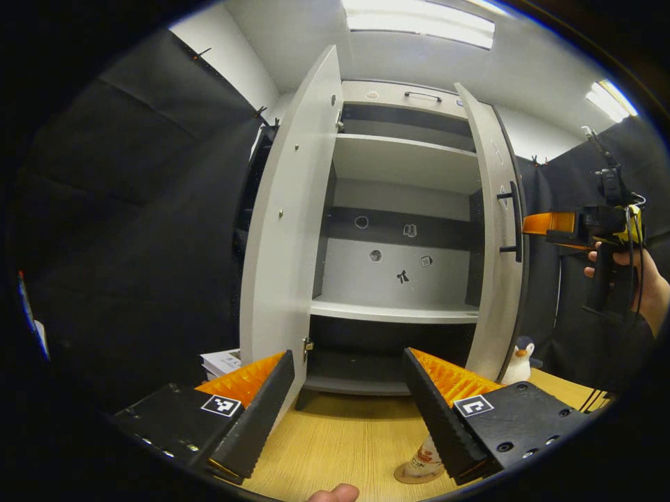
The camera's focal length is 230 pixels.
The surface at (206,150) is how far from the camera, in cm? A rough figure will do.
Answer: Roughly 82 cm.
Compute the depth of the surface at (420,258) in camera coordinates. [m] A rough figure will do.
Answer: 0.72 m.
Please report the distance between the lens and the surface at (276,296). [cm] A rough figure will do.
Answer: Roughly 25 cm from the viewpoint.
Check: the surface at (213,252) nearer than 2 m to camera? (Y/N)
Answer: Y
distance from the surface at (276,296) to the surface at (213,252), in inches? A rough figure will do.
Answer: Best guess: 34 in.
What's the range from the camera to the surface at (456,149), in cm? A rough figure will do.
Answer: The depth is 48 cm.
